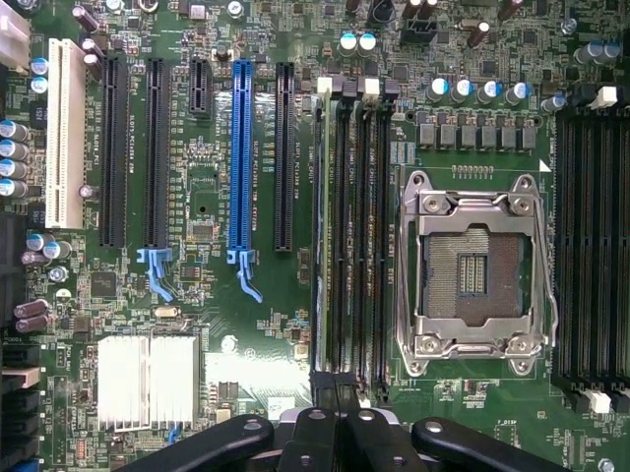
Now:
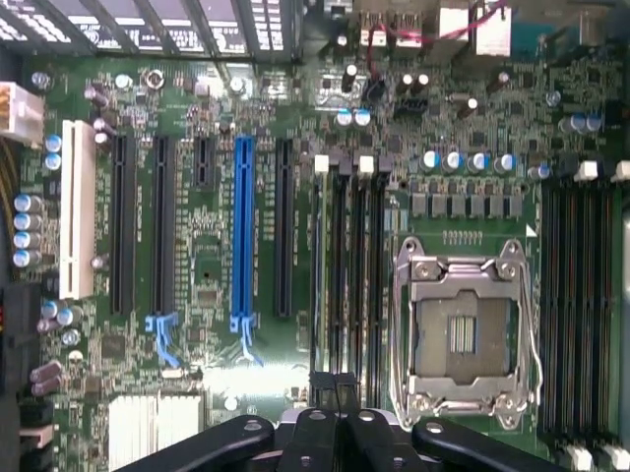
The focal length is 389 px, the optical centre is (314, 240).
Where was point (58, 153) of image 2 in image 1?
[44, 76]
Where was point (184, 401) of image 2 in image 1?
[178, 342]
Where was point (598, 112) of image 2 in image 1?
[616, 41]
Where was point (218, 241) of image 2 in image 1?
[214, 173]
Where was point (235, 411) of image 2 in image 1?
[232, 355]
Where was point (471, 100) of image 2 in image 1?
[482, 24]
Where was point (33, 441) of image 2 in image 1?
[18, 380]
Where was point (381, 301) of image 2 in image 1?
[387, 238]
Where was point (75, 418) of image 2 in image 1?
[63, 360]
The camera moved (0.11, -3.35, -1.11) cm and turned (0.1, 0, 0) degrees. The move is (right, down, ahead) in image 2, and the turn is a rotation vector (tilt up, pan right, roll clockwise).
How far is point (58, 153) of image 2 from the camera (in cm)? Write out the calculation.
Same point in image 1: (44, 76)
Lens distortion: small
With the camera's turn undone = (44, 76) rotated by (-0.1, 0, 0) degrees = (44, 77)
Disparity in y = 77 − 153 = -76 px
Pixels from centre = 77 − 240 = -163 px
Depth = (focal length × move down − pixels from centre × move ahead) ÷ disparity = (389 × (-3.35) − (-163) × (-1.11)) ÷ (-76) = (-1303.15 − 180.93) ÷ (-76) = -1484.08 ÷ (-76) = 19.5 cm
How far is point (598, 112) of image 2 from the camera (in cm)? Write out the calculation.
Same point in image 1: (616, 41)
Lens distortion: small
With the camera's turn undone = (616, 41) rotated by (-0.1, 0, 0) degrees = (616, 42)
Disparity in y = 42 − 112 = -70 px
Pixels from centre = 42 − 240 = -198 px
Depth = (focal length × move down − pixels from centre × move ahead) ÷ disparity = (389 × (-3.35) − (-198) × (-1.11)) ÷ (-70) = (-1303.15 − 219.78) ÷ (-70) = -1522.93 ÷ (-70) = 21.8 cm
